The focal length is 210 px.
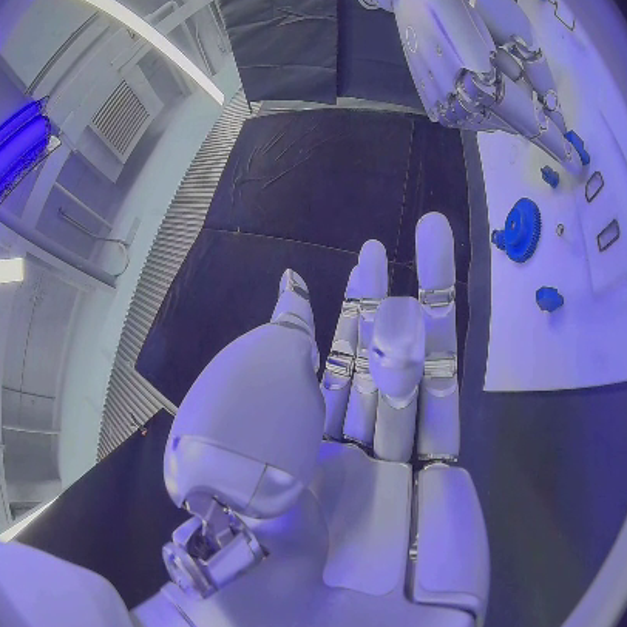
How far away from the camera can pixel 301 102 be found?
3.635 ft

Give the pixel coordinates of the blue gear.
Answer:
(516,230)

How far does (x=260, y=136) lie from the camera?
1142 mm

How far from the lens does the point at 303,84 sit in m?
0.943

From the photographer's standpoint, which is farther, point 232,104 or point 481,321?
point 232,104

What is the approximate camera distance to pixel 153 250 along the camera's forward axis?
47.48 inches

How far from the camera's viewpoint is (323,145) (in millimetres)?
982

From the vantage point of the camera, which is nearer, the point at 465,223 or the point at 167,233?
the point at 465,223

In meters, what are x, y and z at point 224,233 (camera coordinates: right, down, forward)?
(-0.481, -0.351, 1.052)

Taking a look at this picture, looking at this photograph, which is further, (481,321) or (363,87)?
(363,87)

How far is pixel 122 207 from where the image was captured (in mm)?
1449

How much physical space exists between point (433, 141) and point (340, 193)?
1.766ft

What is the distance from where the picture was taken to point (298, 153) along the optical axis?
1.020 metres

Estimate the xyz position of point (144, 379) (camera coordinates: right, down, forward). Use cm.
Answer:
(-89.1, 27.6, 86.7)

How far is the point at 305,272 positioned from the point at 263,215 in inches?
14.47

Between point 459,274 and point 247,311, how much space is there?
0.864m

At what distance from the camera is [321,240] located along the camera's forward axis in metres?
0.886

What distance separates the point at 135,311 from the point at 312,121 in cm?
150.0
